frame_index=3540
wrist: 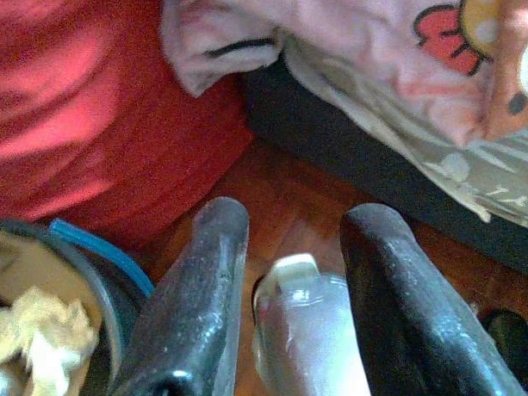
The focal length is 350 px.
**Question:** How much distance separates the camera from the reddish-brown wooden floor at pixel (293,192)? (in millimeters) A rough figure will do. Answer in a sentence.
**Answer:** The reddish-brown wooden floor at pixel (293,192) sits about 632 millimetres away.

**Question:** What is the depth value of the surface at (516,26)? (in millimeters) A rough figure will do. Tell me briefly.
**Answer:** Approximately 216 millimetres.

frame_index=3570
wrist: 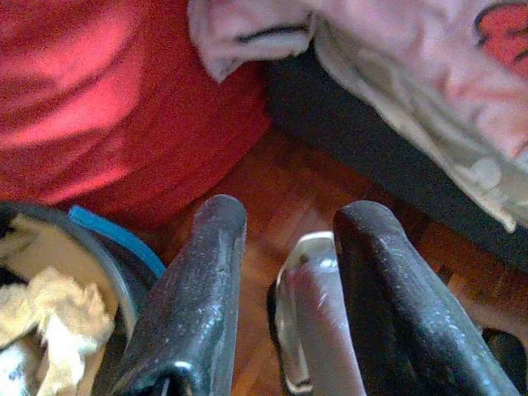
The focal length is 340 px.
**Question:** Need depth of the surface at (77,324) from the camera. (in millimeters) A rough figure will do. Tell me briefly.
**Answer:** Approximately 361 millimetres.

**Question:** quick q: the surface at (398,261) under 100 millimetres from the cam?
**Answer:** Yep

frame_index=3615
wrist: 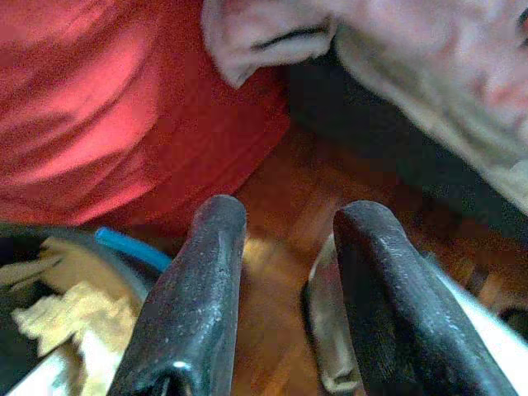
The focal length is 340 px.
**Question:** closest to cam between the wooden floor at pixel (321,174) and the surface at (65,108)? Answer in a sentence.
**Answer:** The surface at (65,108) is nearer.

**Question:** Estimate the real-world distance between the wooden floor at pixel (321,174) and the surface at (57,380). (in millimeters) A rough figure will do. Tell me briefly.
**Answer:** Roughly 475 millimetres in a straight line.

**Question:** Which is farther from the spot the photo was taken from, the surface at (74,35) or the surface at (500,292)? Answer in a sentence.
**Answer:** The surface at (500,292) is the more distant one.

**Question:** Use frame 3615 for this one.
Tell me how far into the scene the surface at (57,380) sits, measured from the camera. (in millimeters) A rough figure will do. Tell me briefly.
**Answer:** 410 millimetres.

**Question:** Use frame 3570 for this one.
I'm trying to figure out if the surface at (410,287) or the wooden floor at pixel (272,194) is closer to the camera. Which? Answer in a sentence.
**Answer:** The nearer one is the surface at (410,287).

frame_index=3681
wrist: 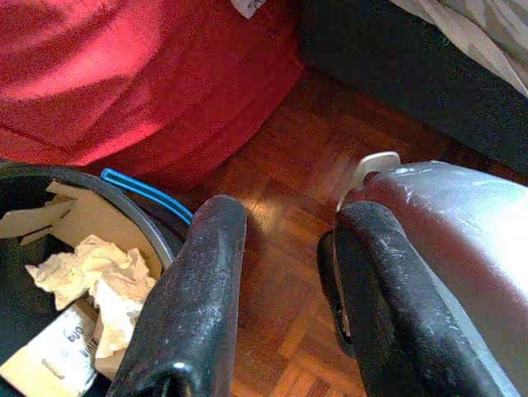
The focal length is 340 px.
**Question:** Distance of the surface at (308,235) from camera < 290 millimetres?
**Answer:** Nope

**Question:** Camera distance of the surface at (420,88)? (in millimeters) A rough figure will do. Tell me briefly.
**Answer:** About 409 millimetres from the camera.

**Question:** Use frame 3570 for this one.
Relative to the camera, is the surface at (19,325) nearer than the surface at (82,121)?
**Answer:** Nope

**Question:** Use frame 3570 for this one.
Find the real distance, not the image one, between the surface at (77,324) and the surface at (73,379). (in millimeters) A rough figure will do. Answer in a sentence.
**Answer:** They're about 57 millimetres apart.

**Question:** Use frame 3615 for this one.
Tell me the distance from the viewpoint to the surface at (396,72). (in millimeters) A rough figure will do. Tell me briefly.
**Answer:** About 309 millimetres from the camera.

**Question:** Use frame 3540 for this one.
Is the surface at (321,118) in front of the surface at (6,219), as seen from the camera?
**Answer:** Nope

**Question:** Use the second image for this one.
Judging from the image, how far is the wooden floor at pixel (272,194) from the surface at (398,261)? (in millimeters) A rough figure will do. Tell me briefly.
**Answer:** Looks like 536 millimetres.

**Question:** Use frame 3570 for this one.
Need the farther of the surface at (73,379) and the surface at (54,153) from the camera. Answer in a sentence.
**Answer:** I'd go with the surface at (73,379).

